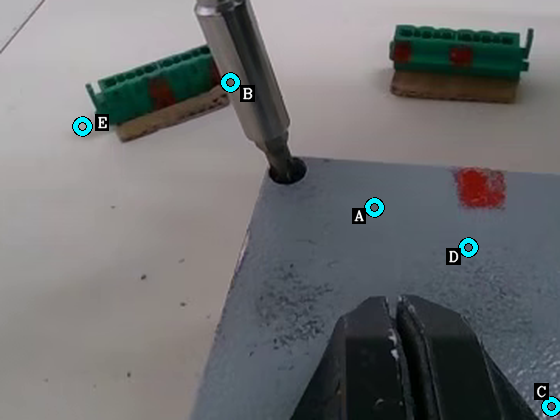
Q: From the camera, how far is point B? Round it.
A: 11 centimetres
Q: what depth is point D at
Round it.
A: 11 centimetres
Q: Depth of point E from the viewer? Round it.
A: 22 centimetres
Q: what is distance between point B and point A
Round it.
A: 4 centimetres
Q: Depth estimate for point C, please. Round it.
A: 9 centimetres
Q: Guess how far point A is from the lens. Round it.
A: 12 centimetres
